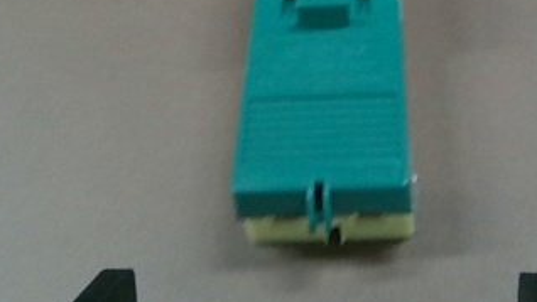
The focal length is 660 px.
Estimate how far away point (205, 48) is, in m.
0.225
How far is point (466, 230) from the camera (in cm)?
17.7
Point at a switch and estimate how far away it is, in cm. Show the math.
Pixel: (325, 73)
Edges: (252, 26), (402, 26)
Apparent span = 402 - 252 = 150 px
Actual span ≈ 4.3 cm
Depth = focal length · actual span / apparent span = 660 · 4.3 / 150 = 18.9 cm
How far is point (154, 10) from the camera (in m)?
0.238
